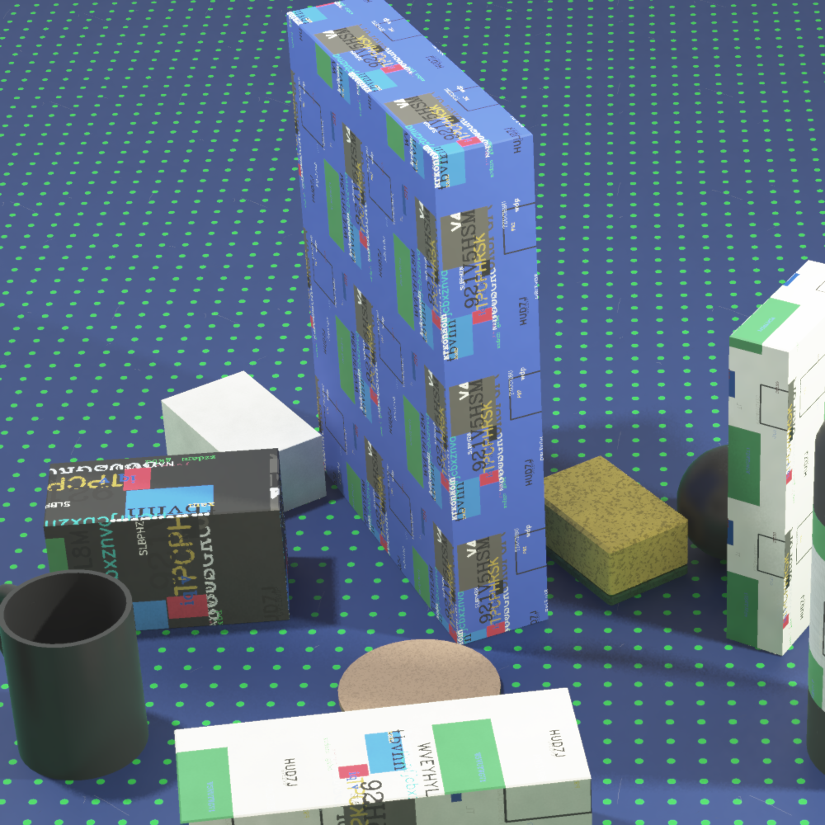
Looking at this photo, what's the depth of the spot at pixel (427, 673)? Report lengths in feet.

5.1 ft

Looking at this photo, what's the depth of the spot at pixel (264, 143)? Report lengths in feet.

7.0 ft

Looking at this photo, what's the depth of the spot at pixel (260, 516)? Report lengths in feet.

5.1 ft

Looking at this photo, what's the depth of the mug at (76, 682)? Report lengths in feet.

4.8 ft

